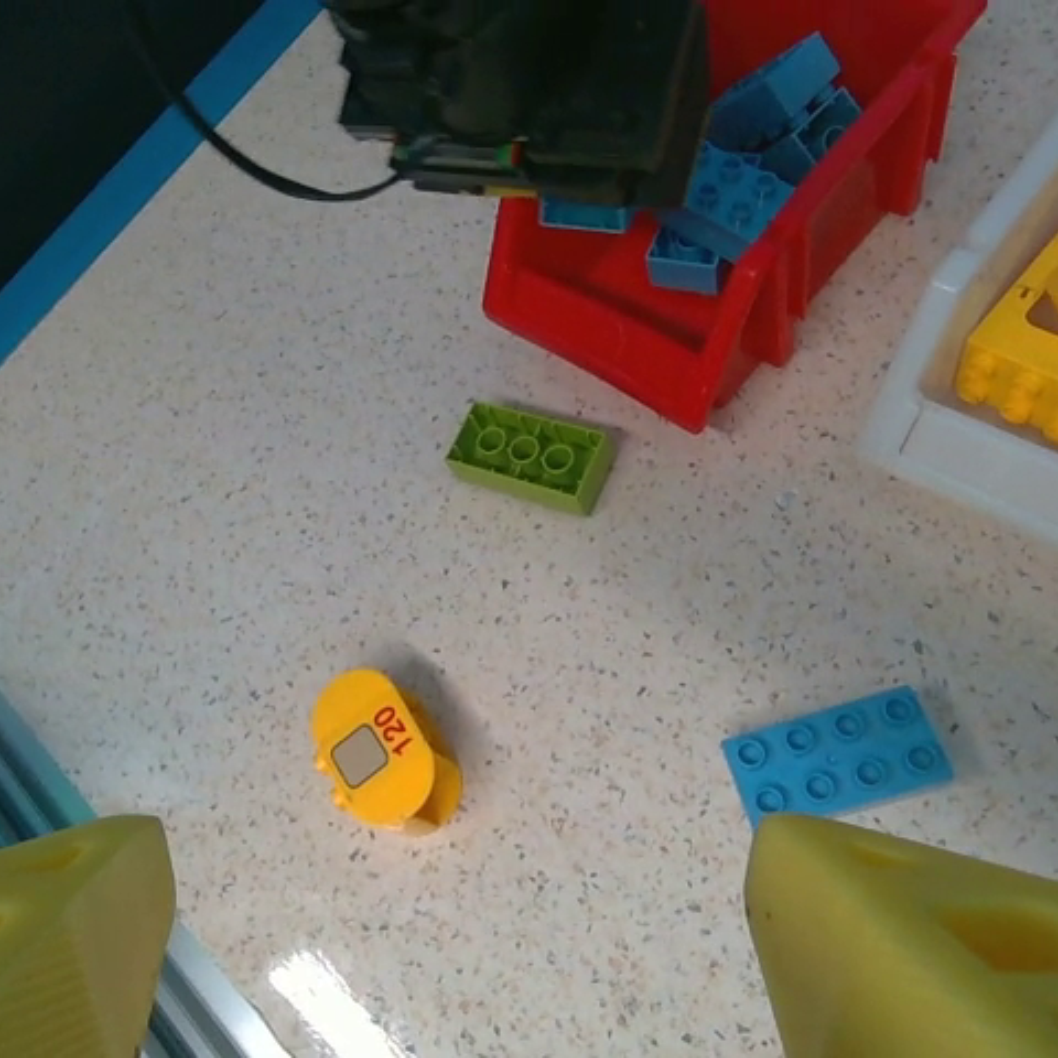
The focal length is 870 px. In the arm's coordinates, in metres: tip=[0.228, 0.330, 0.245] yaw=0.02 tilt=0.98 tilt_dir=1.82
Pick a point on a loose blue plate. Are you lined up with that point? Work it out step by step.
Loose blue plate: pixel (838, 754)
Spot straight below the gripper: (684, 946)
Error right in the picture ≈ 0.058 m
Error up in the picture ≈ 0.055 m
Picture right, in the arm's axes = (cos(yaw), sin(yaw)) = (cos(0.02), sin(0.02)) = (1.000, 0.020)
Picture up, in the arm's axes = (-sin(yaw), cos(yaw)) = (-0.020, 1.000)
Move = error right × picture right + error up × picture up = 0.058 × (1.000, 0.020) + 0.055 × (-0.020, 1.000) = (0.057, 0.056) m
Target = tip + move = (0.228, 0.330) + (0.057, 0.056) = (0.285, 0.386) m
Length of the move = √(0.057² + 0.056²) = 0.080 m
Lined up (within 0.02 m)? 0.080 ≥ 0.02, so no
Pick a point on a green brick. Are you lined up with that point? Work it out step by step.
Green brick: pixel (532, 457)
Spot straight below the gripper: (684, 946)
Error right in the picture ≈ -0.035 m
Error up in the picture ≈ 0.185 m
Picture right, in the arm's axes = (cos(yaw), sin(yaw)) = (cos(0.02), sin(0.02)) = (1.000, 0.020)
Picture up, in the arm's axes = (-sin(yaw), cos(yaw)) = (-0.020, 1.000)
Move = error right × picture right + error up × picture up = -0.035 × (1.000, 0.020) + 0.185 × (-0.020, 1.000) = (-0.039, 0.184) m
Target = tip + move = (0.228, 0.330) + (-0.039, 0.184) = (0.189, 0.514) m
Length of the move = √((-0.039)² + 0.184²) = 0.188 m
Lined up (within 0.02 m)? 0.188 ≥ 0.02, so no
